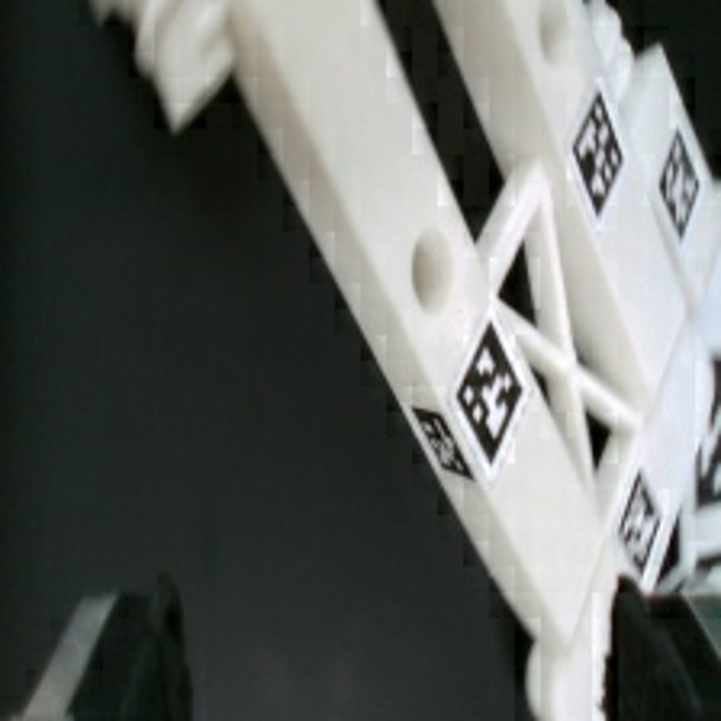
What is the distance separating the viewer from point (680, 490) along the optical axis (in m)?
0.229

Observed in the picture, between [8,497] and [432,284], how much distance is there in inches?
4.97

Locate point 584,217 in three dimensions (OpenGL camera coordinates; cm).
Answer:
(8.2, 2.9, -19.0)

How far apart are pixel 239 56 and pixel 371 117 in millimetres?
40

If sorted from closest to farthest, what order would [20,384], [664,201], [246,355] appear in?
[20,384], [246,355], [664,201]

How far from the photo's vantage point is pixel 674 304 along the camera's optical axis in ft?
0.692

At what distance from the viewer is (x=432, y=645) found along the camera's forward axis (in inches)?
7.77

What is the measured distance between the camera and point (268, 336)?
169mm

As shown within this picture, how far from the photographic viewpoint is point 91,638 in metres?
0.071

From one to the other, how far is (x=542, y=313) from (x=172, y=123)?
0.140 metres

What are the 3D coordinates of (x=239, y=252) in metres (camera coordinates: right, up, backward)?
(-0.041, 0.019, -0.165)

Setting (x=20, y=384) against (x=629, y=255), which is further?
(x=629, y=255)

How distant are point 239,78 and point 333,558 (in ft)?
0.313

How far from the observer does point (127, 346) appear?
151 mm

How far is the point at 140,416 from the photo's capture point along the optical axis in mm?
153

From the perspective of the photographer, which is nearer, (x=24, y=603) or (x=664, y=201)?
(x=24, y=603)

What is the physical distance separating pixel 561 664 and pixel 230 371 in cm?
13.9

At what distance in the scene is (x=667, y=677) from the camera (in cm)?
6.9

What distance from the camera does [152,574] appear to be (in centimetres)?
15.5

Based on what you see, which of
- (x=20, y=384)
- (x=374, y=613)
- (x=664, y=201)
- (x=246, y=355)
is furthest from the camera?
(x=664, y=201)

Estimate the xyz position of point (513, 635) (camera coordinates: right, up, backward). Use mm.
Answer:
(62, -66, -214)

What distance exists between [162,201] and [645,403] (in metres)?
0.189

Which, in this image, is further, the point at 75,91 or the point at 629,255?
the point at 629,255
